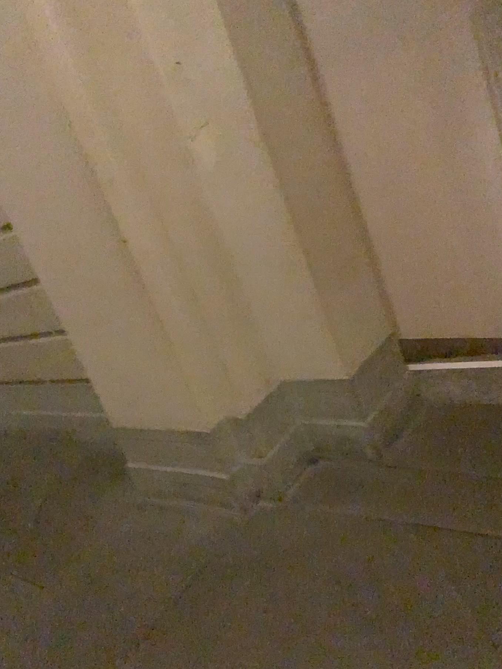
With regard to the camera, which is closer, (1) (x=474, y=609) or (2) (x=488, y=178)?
(1) (x=474, y=609)

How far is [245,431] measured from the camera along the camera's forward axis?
83.1 inches

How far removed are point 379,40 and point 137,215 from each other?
1999mm

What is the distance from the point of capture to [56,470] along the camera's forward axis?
10.1ft

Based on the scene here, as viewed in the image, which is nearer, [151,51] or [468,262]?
[151,51]

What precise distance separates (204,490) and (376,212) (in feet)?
5.19

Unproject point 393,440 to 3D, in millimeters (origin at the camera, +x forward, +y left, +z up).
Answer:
(2149, -517, -384)

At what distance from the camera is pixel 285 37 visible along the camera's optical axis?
1.89 m

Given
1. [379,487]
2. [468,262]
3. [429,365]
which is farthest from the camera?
[468,262]

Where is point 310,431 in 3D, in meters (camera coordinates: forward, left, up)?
(2.17, -0.22, -0.36)

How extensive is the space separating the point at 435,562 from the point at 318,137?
1.35 metres

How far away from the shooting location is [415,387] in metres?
2.39

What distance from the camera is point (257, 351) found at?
83.3 inches

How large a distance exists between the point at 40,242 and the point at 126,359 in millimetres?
520

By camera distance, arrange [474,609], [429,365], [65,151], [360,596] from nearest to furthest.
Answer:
[474,609] → [360,596] → [65,151] → [429,365]

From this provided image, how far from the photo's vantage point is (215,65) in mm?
1730

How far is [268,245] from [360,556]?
3.25 ft

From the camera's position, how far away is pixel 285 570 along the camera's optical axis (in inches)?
68.9

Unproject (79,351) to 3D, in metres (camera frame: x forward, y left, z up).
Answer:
(2.31, 0.67, -0.07)

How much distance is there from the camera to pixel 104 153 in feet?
5.77

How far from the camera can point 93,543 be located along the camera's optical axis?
90.3 inches

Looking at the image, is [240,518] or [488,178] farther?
[488,178]

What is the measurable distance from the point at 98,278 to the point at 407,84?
2245mm
